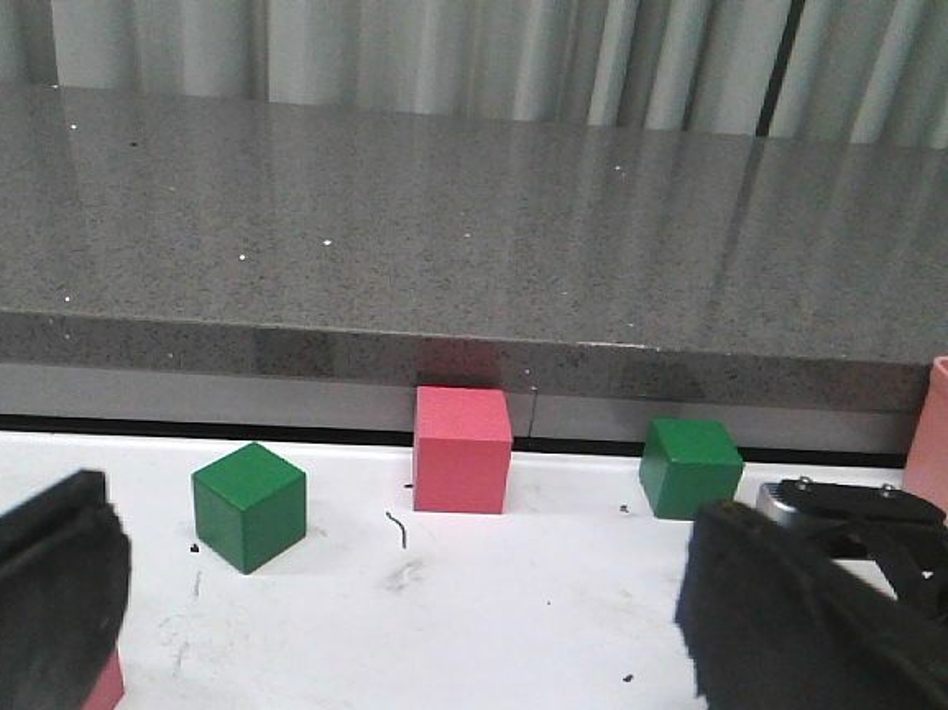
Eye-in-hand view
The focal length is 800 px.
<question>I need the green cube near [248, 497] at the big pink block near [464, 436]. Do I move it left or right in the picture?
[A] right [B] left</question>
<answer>[A] right</answer>
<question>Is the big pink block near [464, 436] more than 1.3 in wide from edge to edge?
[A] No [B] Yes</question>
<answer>[B] Yes</answer>
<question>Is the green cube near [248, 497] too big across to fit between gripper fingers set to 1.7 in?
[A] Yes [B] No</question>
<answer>[A] Yes</answer>
